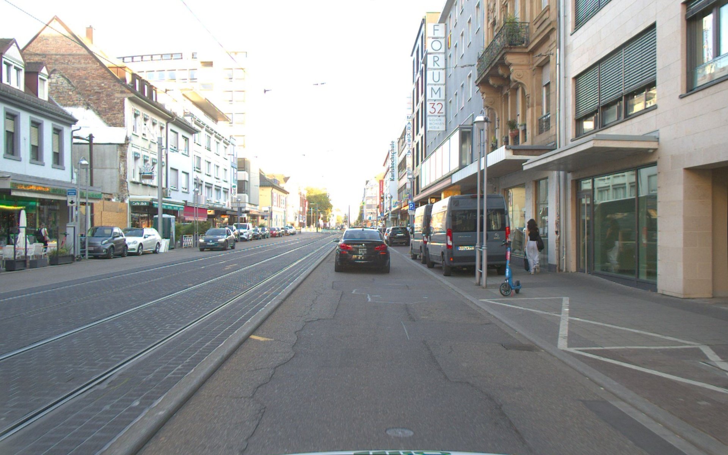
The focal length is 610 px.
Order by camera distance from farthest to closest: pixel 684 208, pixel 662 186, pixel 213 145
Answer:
pixel 213 145, pixel 662 186, pixel 684 208

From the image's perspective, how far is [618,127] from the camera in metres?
16.0

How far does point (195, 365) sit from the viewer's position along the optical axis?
21.2 feet

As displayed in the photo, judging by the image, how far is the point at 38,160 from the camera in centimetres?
3190

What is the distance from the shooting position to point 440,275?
794 inches

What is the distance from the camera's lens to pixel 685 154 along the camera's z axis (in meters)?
12.7

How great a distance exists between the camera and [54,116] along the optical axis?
32.7 metres

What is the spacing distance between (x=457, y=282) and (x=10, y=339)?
12.1 m

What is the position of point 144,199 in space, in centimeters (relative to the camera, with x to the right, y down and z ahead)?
(-1623, -165, 4409)

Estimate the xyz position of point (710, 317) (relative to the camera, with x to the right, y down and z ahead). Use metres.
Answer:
(5.67, 1.48, 10.18)

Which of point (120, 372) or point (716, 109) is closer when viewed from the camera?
point (120, 372)

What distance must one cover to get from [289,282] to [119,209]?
98.7 ft

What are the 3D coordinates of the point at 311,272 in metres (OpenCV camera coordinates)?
(-1.91, 1.52, 20.05)

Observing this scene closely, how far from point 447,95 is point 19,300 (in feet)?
119

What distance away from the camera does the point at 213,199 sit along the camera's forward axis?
70.6m

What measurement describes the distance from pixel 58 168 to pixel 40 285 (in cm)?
1904

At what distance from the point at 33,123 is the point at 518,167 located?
2418 centimetres

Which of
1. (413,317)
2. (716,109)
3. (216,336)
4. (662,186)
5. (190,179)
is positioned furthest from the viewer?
(190,179)

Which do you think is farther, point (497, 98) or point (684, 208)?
point (497, 98)

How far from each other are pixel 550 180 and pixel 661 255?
7.57 metres

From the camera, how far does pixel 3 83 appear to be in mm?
29966

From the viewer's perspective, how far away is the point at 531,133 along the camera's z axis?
2339 centimetres

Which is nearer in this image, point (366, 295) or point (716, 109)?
point (716, 109)
